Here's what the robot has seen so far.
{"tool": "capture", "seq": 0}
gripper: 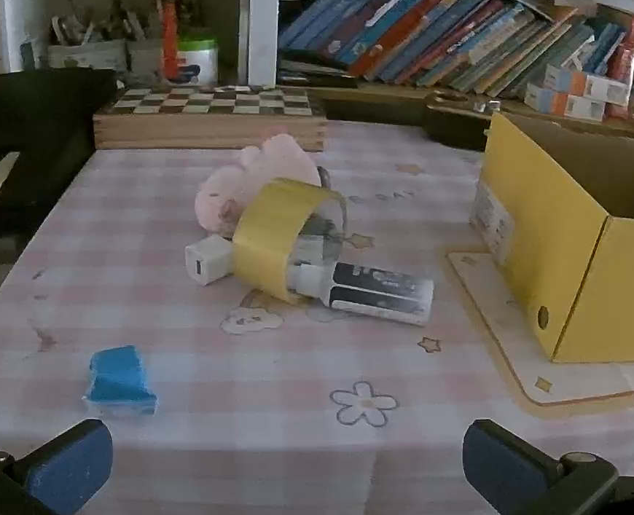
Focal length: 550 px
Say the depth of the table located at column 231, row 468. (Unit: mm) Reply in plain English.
Depth: 280 millimeters.

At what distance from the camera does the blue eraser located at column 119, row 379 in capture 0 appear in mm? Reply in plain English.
Looks like 275 millimeters.

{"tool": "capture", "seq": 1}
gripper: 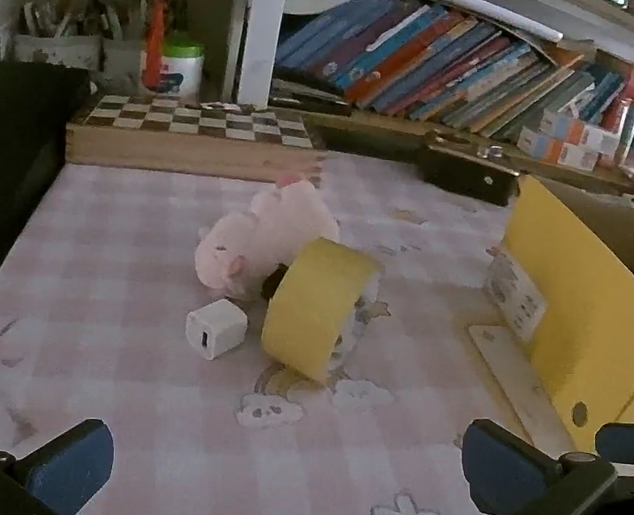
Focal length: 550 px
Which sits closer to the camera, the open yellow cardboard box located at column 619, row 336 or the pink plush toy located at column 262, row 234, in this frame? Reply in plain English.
That's the open yellow cardboard box.

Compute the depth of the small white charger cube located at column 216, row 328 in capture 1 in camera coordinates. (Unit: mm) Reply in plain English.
Roughly 326 millimeters from the viewpoint.

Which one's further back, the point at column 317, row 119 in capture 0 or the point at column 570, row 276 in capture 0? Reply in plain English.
The point at column 317, row 119 in capture 0 sits farther back.

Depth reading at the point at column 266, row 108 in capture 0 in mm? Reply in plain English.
Looks like 648 millimeters.

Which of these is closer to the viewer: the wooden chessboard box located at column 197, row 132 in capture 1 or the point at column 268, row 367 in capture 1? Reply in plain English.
The point at column 268, row 367 in capture 1 is in front.

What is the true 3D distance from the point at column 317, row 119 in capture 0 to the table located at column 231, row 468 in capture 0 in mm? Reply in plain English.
~456 millimeters

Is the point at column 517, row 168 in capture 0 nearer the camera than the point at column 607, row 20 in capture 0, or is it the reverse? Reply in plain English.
The point at column 517, row 168 in capture 0, by the look of it.

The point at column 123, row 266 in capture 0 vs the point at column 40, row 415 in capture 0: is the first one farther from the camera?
yes

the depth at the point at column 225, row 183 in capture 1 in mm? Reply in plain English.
Roughly 568 millimeters from the viewpoint.

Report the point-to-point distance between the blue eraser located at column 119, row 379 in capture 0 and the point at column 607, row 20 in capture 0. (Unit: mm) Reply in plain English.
They're about 1037 millimeters apart.

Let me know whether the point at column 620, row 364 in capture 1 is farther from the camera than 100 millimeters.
yes

